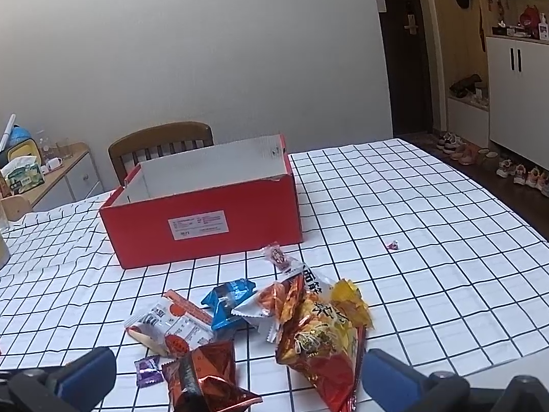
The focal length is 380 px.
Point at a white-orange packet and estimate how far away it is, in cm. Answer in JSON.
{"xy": [171, 328], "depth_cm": 37.7}
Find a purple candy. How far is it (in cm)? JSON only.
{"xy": [148, 369], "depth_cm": 36.9}
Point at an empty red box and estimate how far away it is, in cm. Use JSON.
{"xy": [205, 228], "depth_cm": 52.5}
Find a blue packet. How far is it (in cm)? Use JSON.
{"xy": [229, 296], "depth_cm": 39.9}
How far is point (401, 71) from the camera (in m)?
2.733
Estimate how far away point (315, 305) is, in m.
0.311
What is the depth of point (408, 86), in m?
2.798
